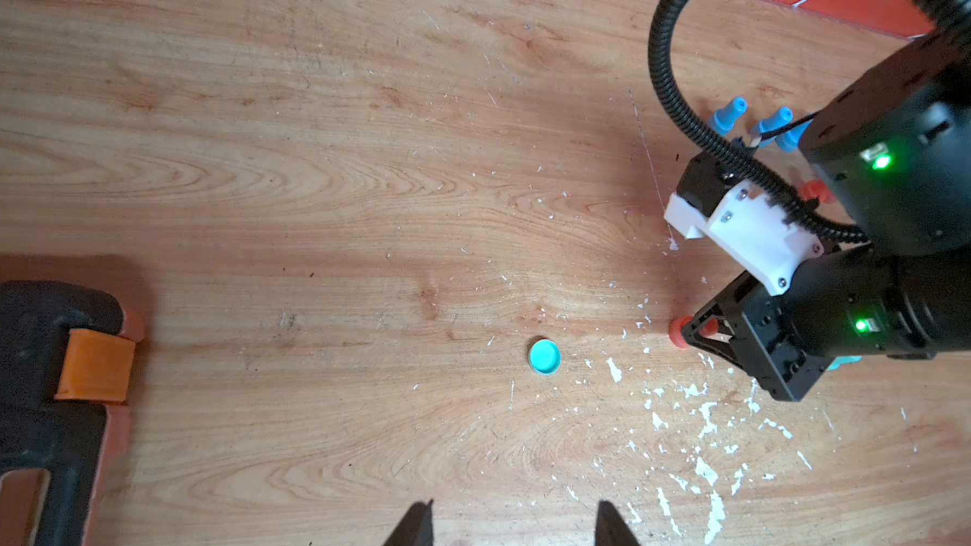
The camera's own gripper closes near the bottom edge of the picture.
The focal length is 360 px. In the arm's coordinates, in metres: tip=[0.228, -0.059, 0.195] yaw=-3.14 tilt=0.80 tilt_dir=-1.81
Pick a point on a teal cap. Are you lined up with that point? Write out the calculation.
Teal cap: at (545, 357)
Spot straight below the gripper: (449, 464)
Gap right in the image ~ 0.074 m
Gap up in the image ~ 0.076 m
Image right, in the arm's axes = (cos(yaw), sin(yaw)) = (cos(-3.14), sin(-3.14)) = (-1.000, -0.002)
Image up, in the arm's axes = (-sin(yaw), cos(yaw)) = (0.002, -1.000)
Move = gap right * image right + gap up * image up = 0.074 * (-1.000, -0.002) + 0.076 * (0.002, -1.000) = (-0.074, -0.076) m
Goal = tip + move = (0.228, -0.059) + (-0.074, -0.076) = (0.154, -0.135) m
Distance to move = sqrt((-0.074)**2 + (-0.076)**2) = 0.106 m
Lined up (within 0.02 m)? 0.106 >= 0.02, so no
